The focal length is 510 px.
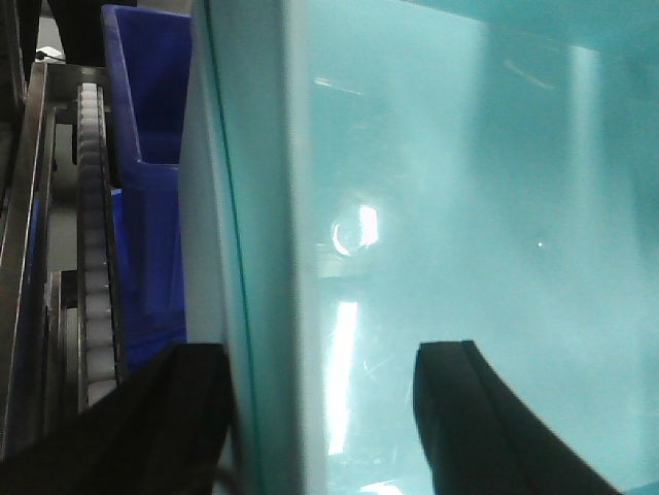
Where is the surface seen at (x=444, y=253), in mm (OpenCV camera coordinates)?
(56, 13, 226)

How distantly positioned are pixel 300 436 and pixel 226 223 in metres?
0.049

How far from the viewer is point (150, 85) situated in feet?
2.710

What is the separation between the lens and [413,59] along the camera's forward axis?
0.227 meters

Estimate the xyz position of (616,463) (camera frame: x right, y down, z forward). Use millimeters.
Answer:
(147, 118, 253)

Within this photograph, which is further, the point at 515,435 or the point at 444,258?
the point at 444,258

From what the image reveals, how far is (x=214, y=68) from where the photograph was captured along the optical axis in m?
0.126

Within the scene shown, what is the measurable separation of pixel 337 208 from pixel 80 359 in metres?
0.330

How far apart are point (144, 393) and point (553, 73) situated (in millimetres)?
255

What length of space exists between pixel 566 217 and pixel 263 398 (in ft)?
0.697

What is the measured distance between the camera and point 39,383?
40.2cm

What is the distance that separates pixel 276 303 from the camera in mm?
95

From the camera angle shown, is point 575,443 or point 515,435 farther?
point 575,443

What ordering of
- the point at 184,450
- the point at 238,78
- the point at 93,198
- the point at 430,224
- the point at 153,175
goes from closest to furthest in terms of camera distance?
the point at 184,450 < the point at 238,78 < the point at 430,224 < the point at 153,175 < the point at 93,198

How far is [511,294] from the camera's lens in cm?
23.9

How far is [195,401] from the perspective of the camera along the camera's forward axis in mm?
90

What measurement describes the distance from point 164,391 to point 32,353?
0.382 m

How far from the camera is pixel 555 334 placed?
24.8cm

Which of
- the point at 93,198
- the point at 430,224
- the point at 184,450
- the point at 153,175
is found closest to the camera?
the point at 184,450

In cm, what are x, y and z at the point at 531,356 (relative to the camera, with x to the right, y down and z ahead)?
(10.0, 6.2, 24.0)

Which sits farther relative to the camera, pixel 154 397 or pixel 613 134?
pixel 613 134

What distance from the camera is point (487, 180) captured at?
238 mm

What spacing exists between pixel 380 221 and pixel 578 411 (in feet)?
0.456
